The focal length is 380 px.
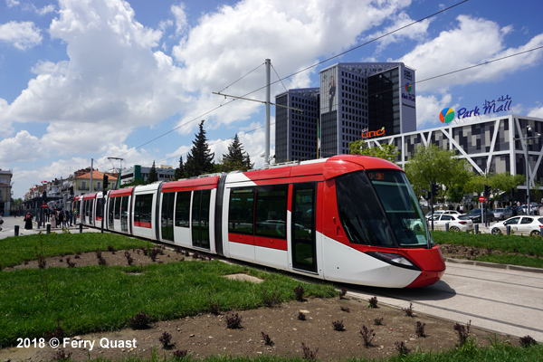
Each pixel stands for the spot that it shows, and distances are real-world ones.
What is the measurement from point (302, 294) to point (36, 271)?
24.5 feet

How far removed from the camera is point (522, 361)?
415 cm

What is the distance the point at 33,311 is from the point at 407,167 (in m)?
54.4

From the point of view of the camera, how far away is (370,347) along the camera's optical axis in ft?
16.4

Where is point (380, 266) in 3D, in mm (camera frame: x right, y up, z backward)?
(2302, -1805, -7945)

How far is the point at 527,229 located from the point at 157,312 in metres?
25.1

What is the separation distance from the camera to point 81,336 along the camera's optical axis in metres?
5.41

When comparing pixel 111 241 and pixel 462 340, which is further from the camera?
pixel 111 241

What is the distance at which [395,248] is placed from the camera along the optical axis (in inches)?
311

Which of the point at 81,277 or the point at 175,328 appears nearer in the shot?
the point at 175,328

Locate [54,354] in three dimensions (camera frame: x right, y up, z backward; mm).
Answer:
(-2720, -2175, -4723)

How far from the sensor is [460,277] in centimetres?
1060

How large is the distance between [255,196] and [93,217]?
24.1 metres

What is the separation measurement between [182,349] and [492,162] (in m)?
78.8

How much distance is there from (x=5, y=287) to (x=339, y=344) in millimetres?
7238

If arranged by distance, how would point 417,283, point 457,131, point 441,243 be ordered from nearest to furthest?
point 417,283
point 441,243
point 457,131

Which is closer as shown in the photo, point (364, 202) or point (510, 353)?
point (510, 353)

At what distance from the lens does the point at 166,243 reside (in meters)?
18.5

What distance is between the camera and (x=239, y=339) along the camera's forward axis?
17.1 feet

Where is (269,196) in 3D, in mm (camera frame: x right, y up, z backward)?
(-65, -457, -10859)

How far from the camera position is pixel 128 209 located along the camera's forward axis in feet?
73.0

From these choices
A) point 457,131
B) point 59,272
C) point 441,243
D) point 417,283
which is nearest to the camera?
point 417,283

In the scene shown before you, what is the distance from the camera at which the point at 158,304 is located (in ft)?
21.6
